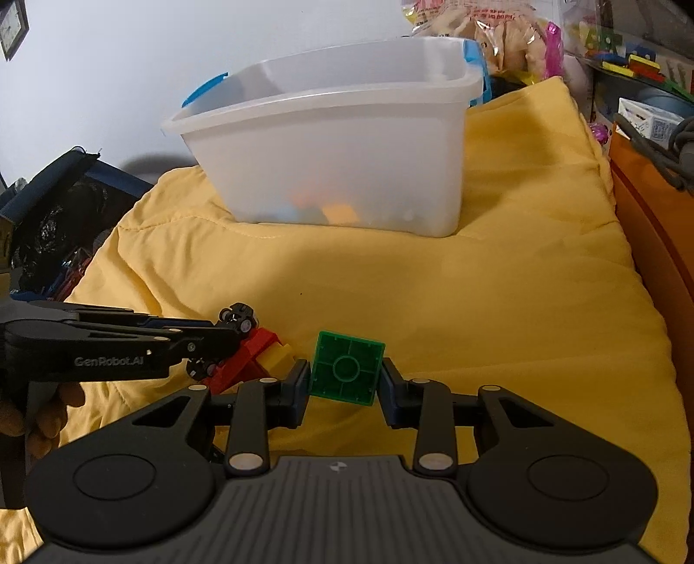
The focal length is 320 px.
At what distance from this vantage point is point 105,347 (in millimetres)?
111

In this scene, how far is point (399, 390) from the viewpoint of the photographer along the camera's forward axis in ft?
0.341

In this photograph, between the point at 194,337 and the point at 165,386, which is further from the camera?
the point at 165,386

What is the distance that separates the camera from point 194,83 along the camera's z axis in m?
0.622

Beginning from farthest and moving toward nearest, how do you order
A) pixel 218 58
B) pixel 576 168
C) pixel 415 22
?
pixel 218 58 > pixel 415 22 > pixel 576 168

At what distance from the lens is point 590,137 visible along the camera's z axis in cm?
24.7

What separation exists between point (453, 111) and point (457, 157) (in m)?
0.041

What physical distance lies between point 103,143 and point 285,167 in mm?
1072

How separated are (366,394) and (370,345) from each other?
21mm

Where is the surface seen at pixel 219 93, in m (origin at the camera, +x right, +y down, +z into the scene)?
(-0.141, -0.222, 0.290)

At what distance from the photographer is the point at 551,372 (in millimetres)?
162

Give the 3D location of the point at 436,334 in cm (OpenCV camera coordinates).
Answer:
(5.9, 2.7, 20.7)

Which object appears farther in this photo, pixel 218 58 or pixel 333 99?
pixel 218 58

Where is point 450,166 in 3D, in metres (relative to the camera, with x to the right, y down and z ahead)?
(0.074, -0.090, 0.209)

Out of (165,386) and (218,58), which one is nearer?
(165,386)

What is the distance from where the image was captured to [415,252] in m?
0.260

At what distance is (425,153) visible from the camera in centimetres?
20.2

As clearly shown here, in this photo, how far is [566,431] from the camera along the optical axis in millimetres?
59

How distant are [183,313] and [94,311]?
0.091m

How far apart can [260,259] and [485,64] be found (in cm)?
24.9

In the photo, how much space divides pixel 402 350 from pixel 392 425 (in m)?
0.108

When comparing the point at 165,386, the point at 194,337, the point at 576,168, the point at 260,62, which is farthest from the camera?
the point at 260,62

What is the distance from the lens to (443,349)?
0.198 metres
